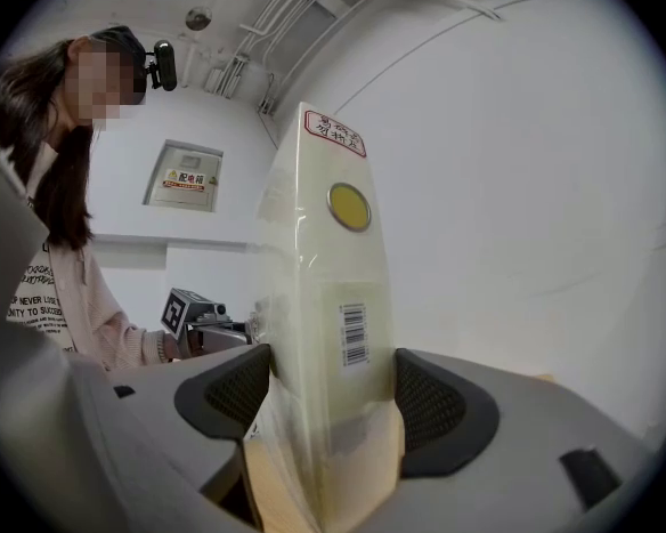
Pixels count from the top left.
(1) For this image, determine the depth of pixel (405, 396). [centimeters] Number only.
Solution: 8.5
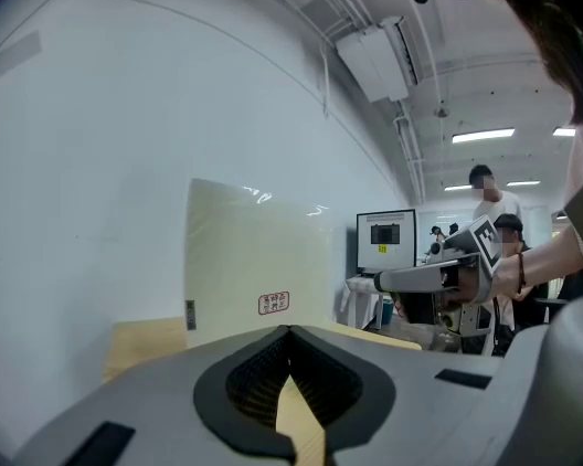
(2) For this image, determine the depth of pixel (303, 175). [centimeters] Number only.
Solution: 90.0
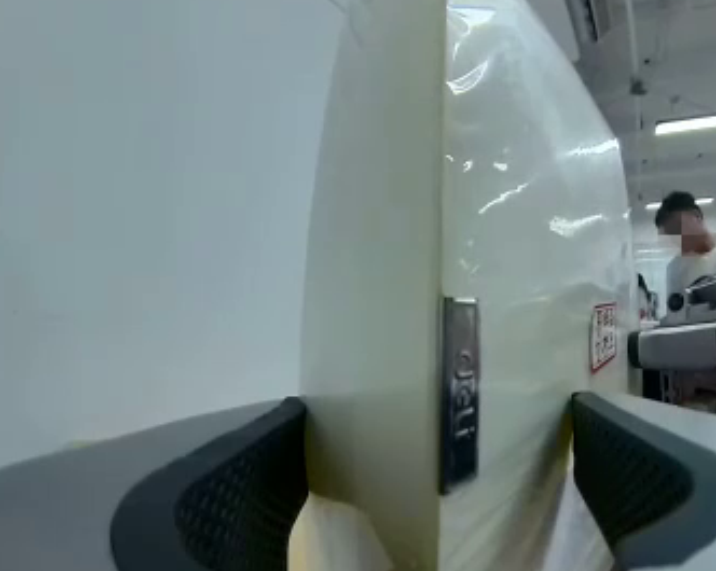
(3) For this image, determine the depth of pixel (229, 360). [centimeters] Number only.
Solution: 77.9
